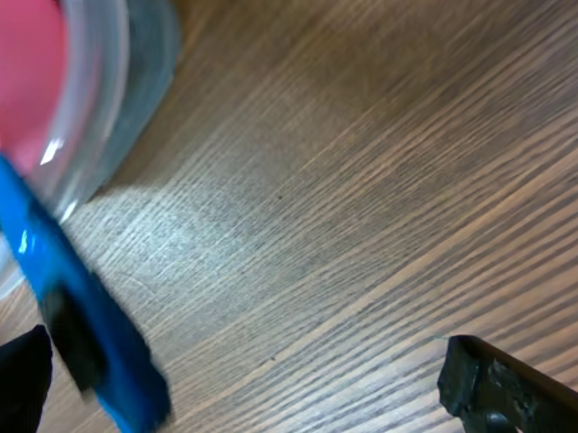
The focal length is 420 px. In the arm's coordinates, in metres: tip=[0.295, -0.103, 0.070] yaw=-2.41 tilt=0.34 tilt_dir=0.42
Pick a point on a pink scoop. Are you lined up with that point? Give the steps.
Pink scoop: pixel (3, 4)
Going straight down, the gripper lands at: (318, 226)
Gap right in the picture ≈ -0.083 m
Gap up in the picture ≈ 0.078 m
Picture right, in the arm's axes = (cos(yaw), sin(yaw)) = (cos(-2.41), sin(-2.41)) = (-0.744, -0.668)
Picture up, in the arm's axes = (-sin(yaw), cos(yaw)) = (0.668, -0.744)
Move = gap right × picture right + gap up × picture up = -0.083 × (-0.744, -0.668) + 0.078 × (0.668, -0.744) = (0.114, -0.003) m
Goal = tip + move = (0.295, -0.103) + (0.114, -0.003) = (0.409, -0.106) m
Distance to move = √(0.114² + (-0.003)²) = 0.114 m
Lined up (within 0.02 m)? 0.114 ≥ 0.02, so no
